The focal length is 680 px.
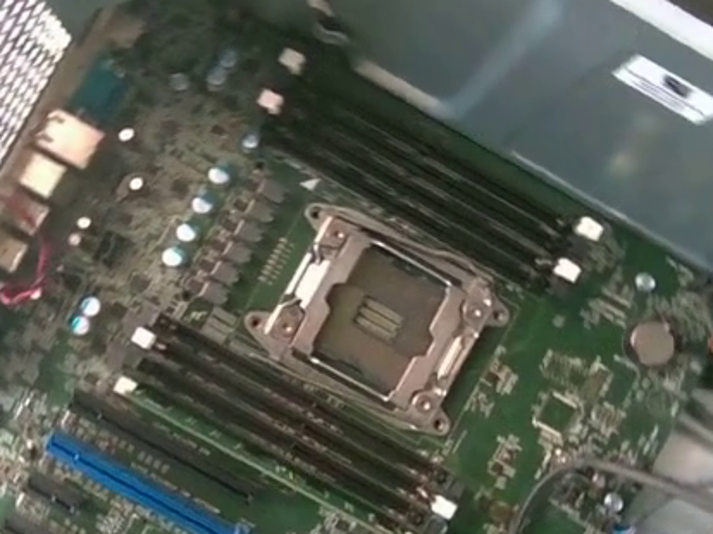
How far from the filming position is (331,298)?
0.995ft

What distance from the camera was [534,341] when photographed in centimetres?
31.6

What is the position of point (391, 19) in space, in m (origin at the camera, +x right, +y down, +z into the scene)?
(0.013, -0.092, 0.259)

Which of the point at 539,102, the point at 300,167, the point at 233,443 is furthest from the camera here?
the point at 300,167

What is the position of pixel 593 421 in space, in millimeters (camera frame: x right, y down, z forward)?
(108, 71, 317)

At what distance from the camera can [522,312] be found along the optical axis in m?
0.317

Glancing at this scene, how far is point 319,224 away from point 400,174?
0.043 metres

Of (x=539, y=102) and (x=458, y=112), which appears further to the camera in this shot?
(x=458, y=112)

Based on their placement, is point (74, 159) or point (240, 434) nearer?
point (74, 159)

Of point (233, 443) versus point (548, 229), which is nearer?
point (233, 443)

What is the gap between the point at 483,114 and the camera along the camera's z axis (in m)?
0.291

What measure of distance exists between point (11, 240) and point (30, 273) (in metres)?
0.019

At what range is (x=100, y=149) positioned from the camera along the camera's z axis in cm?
27.5

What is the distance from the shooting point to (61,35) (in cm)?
25.5

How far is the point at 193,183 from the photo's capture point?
0.303m

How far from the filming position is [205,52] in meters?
0.309

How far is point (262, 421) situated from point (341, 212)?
0.326 ft

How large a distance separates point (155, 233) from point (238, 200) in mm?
40

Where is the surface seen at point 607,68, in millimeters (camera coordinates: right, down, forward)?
(76, -60, 217)

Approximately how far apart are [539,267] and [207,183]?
0.505ft

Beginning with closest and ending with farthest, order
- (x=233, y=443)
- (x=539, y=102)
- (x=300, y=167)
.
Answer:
(x=539, y=102) < (x=233, y=443) < (x=300, y=167)

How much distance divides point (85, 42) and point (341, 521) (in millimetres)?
233

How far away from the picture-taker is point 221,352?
0.293 metres
